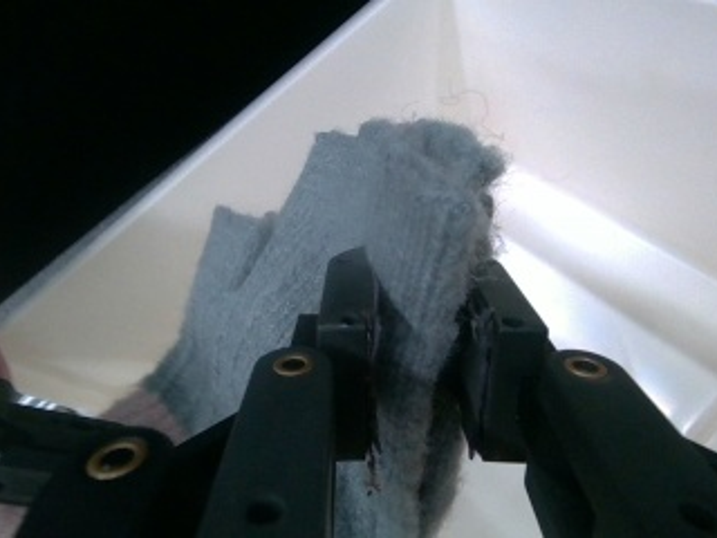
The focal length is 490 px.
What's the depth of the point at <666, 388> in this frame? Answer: approx. 23.9 centimeters
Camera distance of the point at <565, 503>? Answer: approx. 6.3 centimeters
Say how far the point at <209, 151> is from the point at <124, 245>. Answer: approx. 5.6 centimeters
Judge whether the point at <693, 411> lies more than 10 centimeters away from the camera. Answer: yes
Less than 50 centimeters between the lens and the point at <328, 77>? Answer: yes
